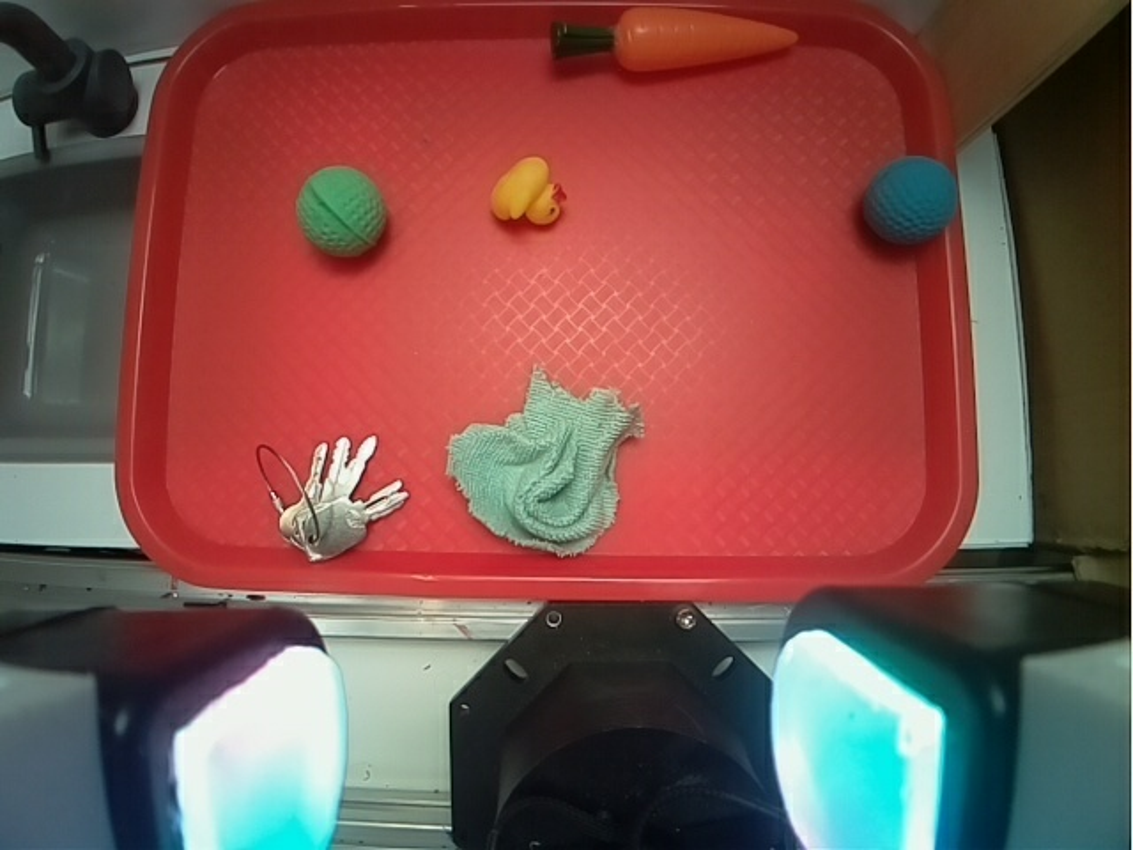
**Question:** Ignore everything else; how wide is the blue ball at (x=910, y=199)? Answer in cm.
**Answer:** roughly 4.2 cm

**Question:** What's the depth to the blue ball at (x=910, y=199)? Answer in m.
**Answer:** roughly 0.256 m

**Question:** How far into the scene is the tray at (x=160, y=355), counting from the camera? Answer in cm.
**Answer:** roughly 28.1 cm

